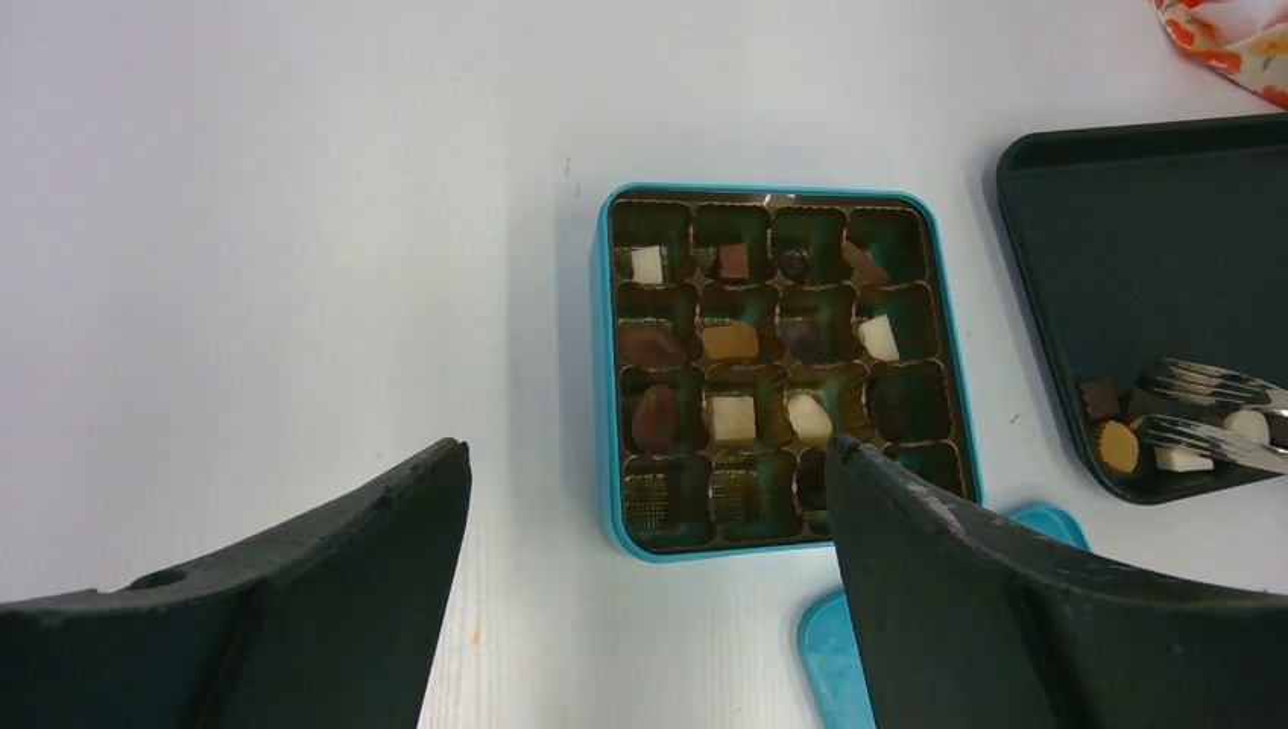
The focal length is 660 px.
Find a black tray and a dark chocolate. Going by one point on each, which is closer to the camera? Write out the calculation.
Black tray: at (1142, 205), depth ≈ 45.4 cm
Dark chocolate: at (655, 418), depth ≈ 33.6 cm
Compare the depths: 33.6 < 45.4
Answer: dark chocolate
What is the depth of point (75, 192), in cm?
33.3
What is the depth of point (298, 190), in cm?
35.3
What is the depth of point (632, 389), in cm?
33.8
